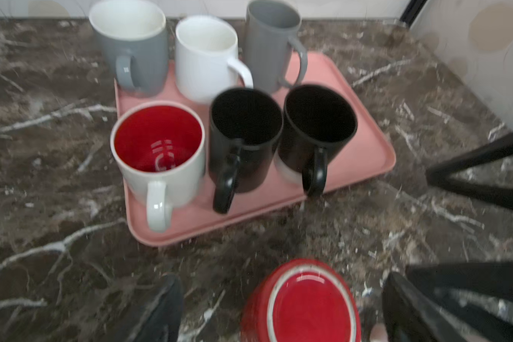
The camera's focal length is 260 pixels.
[request] Would moving the gripper 70 cm in its pointing direction leave it still before the dark grey mug at 272,17? Write 1 for yes and 0 for no.
[reply] 0
[request] What left-right shift would put the TCP in line with the black mug at 246,122? Give it in centimeters.
[reply] Left: 3.9 cm.
[request] what's the side-to-side gap from the fingers to the pink tray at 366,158
Give it in centimeters.
[reply] Right: 13.9 cm.
[request] If I wanted my jaws lined up with the dark grey mug at 272,17, how far would I slide sideways? Give it in centimeters.
[reply] Left: 0.7 cm.
[request] how much the gripper must go left-right, up-down and front-back for touching the white mug at 208,66? Give it in centimeters.
[reply] Left: 9.0 cm, up: 2.2 cm, forward: 28.2 cm.
[request] how far ahead along the gripper direction is the black mug at 246,122
Give it in centimeters.
[reply] About 24.1 cm.
